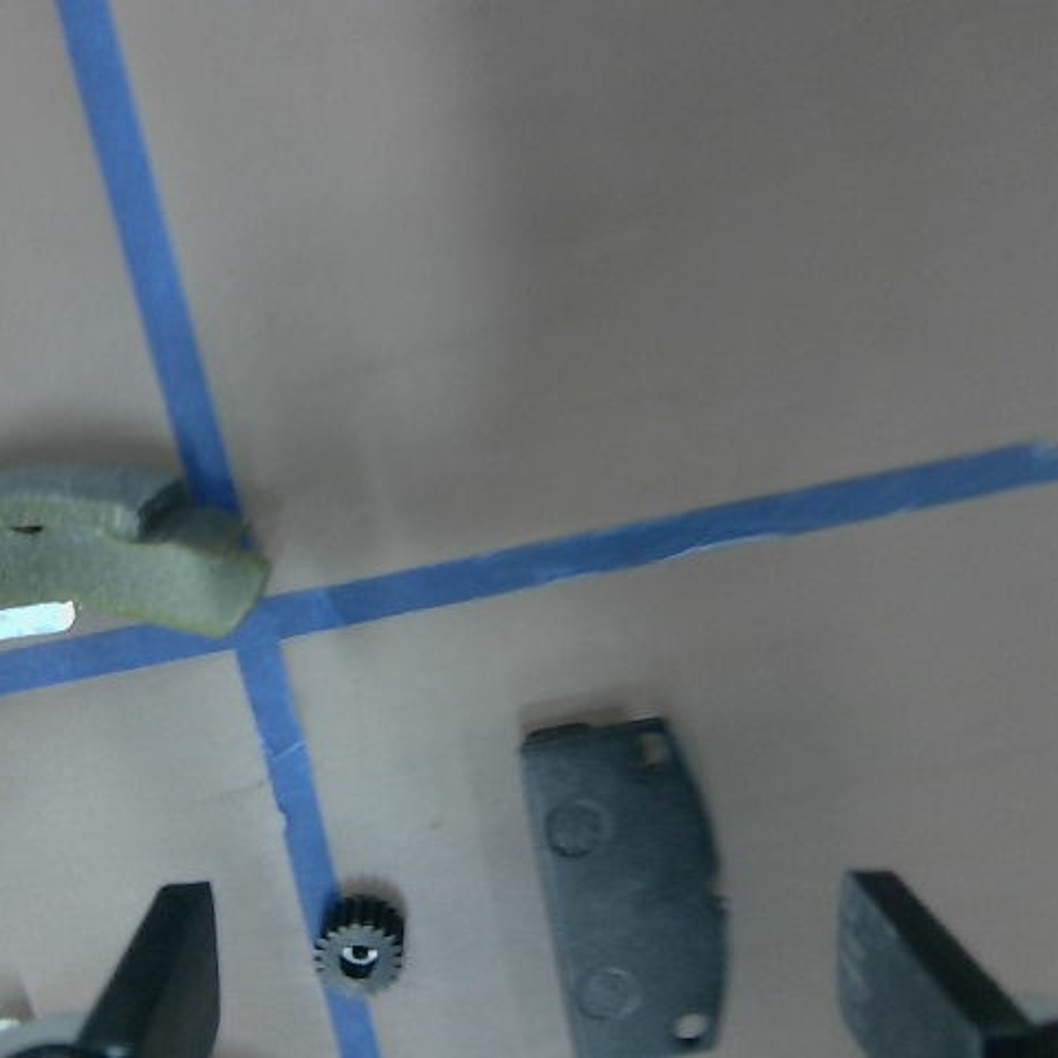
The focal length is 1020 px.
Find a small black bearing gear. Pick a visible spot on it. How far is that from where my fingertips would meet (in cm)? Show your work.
Where the fingertips would meet: at (519, 899), depth: about 16.0 cm
Small black bearing gear: at (362, 931), depth: about 23.7 cm
Forward = object depth - fingertip depth = 23.7 - 16.0 = 7.7 cm
Right of the fingertips: about -3.0 cm
Down from the fingertips: about 3.5 cm
Straight-line distance = sqrt(forward^2 + right^2 + down^2) = sqrt(7.7^2 + (-3.0)^2 + 3.5^2) = 9.0 cm
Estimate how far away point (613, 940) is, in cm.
23.8
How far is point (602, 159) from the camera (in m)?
0.203
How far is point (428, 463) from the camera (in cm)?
21.9
